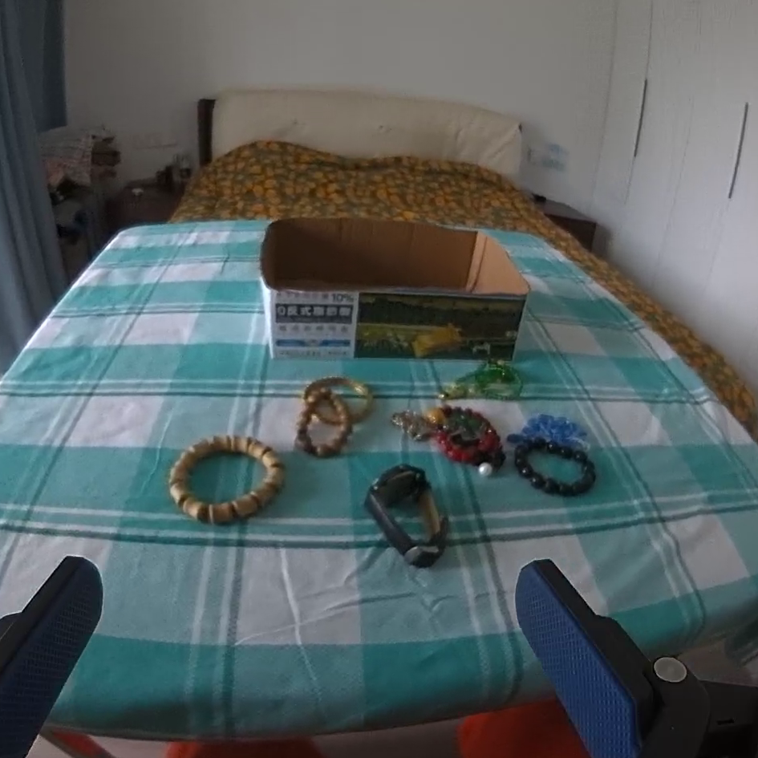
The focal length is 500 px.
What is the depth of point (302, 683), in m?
0.253
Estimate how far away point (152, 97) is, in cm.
215.7
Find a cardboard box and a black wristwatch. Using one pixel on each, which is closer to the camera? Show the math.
Cardboard box: pixel (451, 301), depth ~ 47.5 cm
Black wristwatch: pixel (401, 482), depth ~ 34.5 cm
Compare the depths: 34.5 < 47.5
Closer: black wristwatch
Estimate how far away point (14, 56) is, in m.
1.283
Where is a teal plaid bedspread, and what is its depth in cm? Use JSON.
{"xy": [281, 623], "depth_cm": 28.5}
